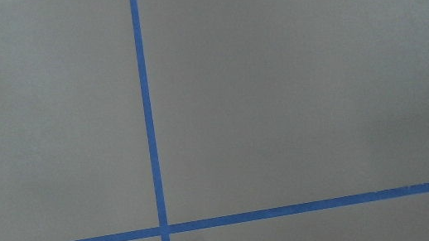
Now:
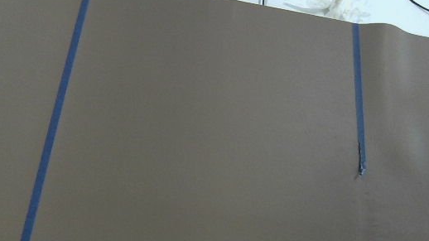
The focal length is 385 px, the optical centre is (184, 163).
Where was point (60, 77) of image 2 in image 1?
[137, 56]
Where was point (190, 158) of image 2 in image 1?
[290, 86]
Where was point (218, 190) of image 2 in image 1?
[331, 108]
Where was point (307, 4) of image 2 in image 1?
out of view
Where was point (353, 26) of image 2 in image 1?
out of view
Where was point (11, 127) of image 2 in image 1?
[113, 117]
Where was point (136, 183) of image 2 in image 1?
[244, 129]
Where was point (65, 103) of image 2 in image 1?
[151, 78]
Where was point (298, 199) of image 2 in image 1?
[425, 86]
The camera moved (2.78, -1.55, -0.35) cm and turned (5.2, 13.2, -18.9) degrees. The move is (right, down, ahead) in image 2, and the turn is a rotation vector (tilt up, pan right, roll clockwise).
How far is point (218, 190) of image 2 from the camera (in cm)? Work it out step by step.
Same point in image 1: (331, 108)
Lens distortion: small
Without the rotation = (331, 108) rotated by (-5.2, -13.2, 18.9) degrees = (241, 178)
Disparity in x = 241 - 218 = 23 px
Pixels from centre = 241 - 184 = 57 px
Depth = (focal length * move right - pixels from centre * move ahead) / disparity = (385 * 2.78 - 57 * (-0.35)) / 23 = (1070.3 - (-19.95)) / 23 = 1090.25 / 23 = 47.4 cm
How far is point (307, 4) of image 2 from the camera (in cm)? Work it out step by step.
Same point in image 1: out of view, so can't triangulate
Estimated depth: about 71.4 cm
